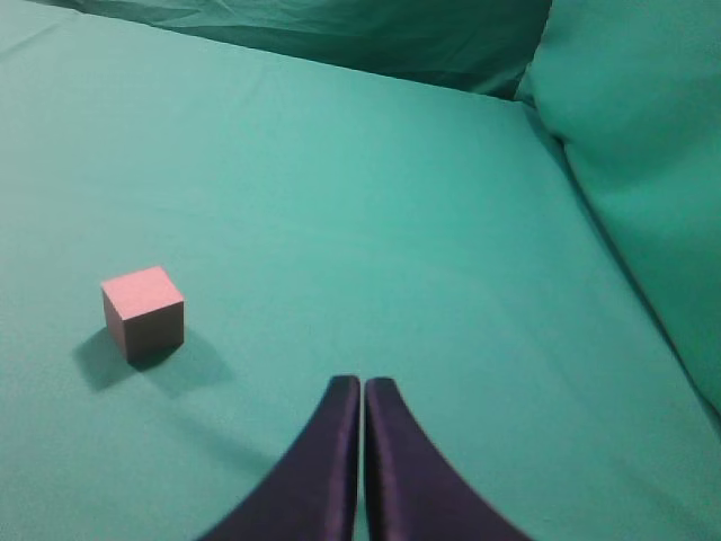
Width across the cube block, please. 42 mm
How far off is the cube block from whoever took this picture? 261 mm
